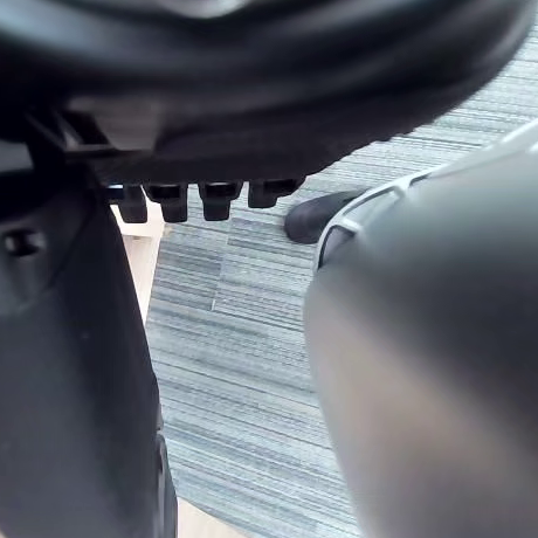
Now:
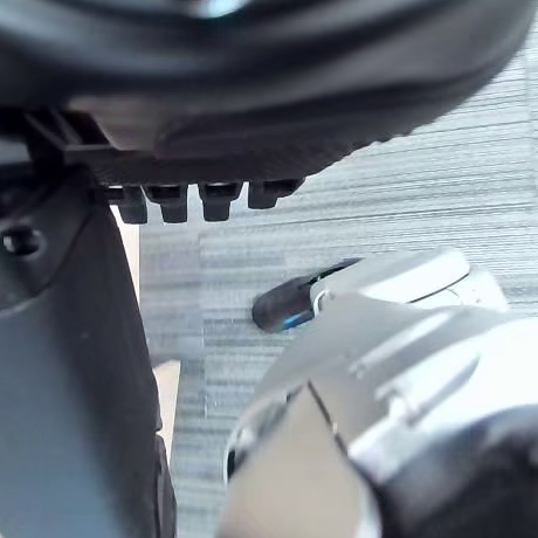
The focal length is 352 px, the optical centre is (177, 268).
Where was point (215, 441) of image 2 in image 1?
[216, 333]
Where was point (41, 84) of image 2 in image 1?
on the gripper
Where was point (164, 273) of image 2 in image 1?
hidden
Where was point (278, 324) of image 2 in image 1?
[309, 236]
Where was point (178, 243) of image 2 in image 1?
hidden
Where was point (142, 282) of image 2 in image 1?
hidden
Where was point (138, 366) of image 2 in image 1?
on the gripper
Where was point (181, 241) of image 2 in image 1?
hidden
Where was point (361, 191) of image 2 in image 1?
hidden
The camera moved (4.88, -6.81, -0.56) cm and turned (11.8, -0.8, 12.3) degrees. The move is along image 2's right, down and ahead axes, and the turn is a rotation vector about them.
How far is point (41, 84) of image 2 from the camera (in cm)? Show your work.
Same point in image 1: it moves with the camera, so can't triangulate
Depth by eye ~ 4.4 cm
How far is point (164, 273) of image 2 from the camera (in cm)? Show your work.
Same point in image 1: hidden, so can't triangulate
Depth by eye ~ 63.0 cm
